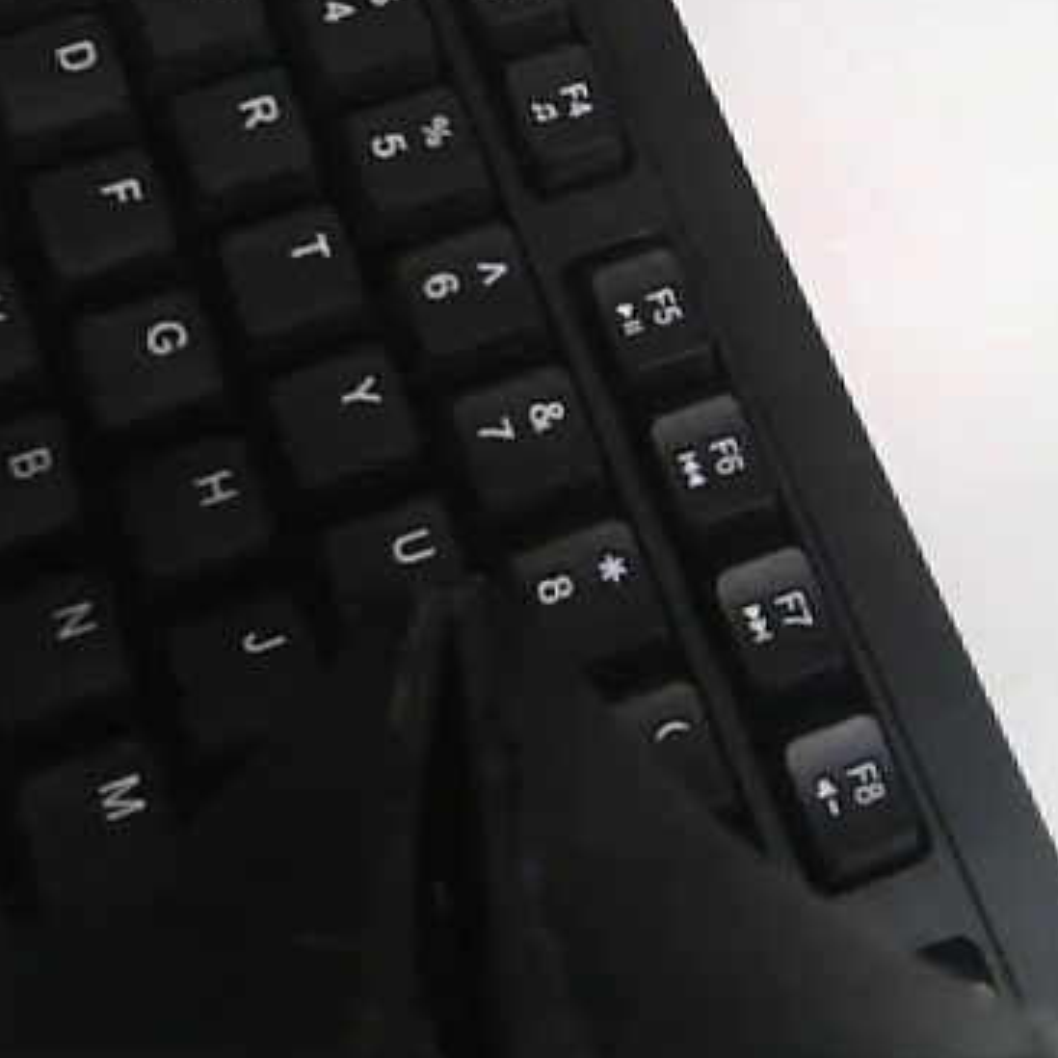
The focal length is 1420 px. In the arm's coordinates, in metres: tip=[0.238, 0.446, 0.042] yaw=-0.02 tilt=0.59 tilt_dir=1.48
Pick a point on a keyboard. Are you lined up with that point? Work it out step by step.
Keyboard: pixel (137, 203)
Spot straight below the gripper: (422, 749)
Offset right in the image ≈ -0.034 m
Offset up in the image ≈ 0.061 m
Image right, in the arm's axes = (cos(yaw), sin(yaw)) = (cos(-0.02), sin(-0.02)) = (1.000, -0.020)
Image up, in the arm's axes = (-sin(yaw), cos(yaw)) = (0.020, 1.000)
Move = offset right * image right + offset up * image up = -0.034 * (1.000, -0.020) + 0.061 * (0.020, 1.000) = (-0.033, 0.062) m
Goal = tip + move = (0.238, 0.446) + (-0.033, 0.062) = (0.205, 0.508) m
Length of the move = sqrt((-0.033)^2 + 0.062^2) = 0.070 m
Lined up (within 0.02 m)? 0.070 >= 0.02, so no
